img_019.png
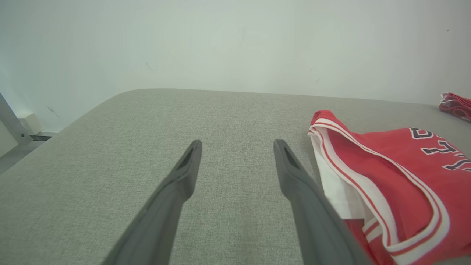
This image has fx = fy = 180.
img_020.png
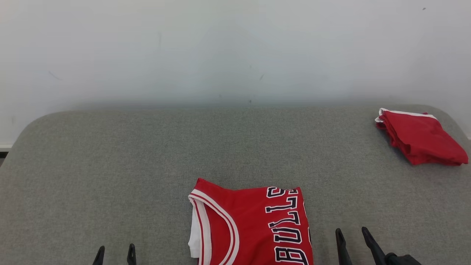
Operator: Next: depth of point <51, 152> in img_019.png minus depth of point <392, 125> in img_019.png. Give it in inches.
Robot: About -3.0 inches.
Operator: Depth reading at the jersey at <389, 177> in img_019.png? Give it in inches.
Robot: About 7.3 inches.
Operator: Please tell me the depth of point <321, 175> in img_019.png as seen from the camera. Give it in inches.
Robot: About 8.5 inches.
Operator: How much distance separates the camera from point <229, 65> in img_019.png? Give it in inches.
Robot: About 24.2 inches.
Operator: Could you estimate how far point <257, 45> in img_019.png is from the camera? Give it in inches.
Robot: About 22.8 inches.
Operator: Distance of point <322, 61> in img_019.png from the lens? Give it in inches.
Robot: About 23.5 inches.
